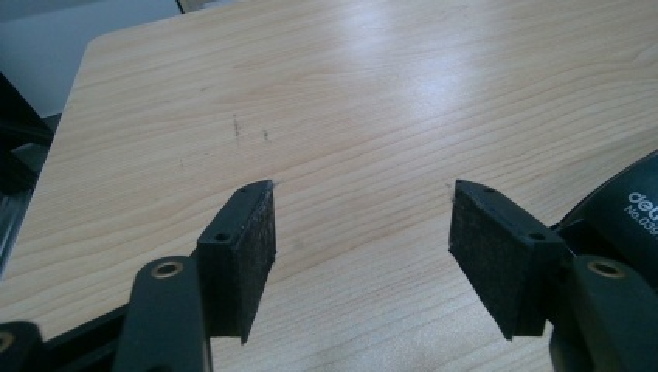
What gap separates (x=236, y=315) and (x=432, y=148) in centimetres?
18.2

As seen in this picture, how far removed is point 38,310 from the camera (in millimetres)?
178

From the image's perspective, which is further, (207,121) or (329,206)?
(207,121)

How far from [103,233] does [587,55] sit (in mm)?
384

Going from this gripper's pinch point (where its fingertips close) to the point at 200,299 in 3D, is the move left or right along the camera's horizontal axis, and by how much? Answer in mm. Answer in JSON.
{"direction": "left", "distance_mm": 33}

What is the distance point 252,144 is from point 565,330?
8.57 inches

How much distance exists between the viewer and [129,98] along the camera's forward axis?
1.025 ft

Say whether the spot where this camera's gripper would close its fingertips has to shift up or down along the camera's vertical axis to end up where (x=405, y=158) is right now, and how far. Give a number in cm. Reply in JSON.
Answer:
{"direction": "up", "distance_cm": 2.5}

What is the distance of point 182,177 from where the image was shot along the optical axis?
23.3 centimetres

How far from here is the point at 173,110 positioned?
0.951 feet

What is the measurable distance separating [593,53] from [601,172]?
142mm

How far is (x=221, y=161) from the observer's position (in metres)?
0.24

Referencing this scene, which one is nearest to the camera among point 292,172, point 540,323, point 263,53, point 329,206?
point 540,323

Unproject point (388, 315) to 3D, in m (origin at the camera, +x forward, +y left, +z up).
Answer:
(0.155, -0.027, -0.060)

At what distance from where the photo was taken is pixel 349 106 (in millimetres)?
265

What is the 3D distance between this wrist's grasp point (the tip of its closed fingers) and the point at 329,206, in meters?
0.09

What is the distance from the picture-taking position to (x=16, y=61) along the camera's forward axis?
1.16 metres

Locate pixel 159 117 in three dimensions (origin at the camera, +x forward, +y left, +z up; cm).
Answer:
(28.6, 14.5, 5.9)

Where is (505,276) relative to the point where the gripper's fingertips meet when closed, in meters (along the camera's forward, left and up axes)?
(-0.037, -0.031, -0.013)

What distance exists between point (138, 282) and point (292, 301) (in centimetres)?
11.0

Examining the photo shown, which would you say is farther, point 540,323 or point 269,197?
point 269,197

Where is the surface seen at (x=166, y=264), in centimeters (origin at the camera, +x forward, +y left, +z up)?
(7.0, 3.4, -1.6)

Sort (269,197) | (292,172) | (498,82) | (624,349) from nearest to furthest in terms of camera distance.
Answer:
(624,349) → (269,197) → (292,172) → (498,82)

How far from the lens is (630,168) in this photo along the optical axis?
128 mm

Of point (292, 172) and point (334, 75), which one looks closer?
point (292, 172)

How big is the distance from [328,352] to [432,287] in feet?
0.19

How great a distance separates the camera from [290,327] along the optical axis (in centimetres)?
15.7
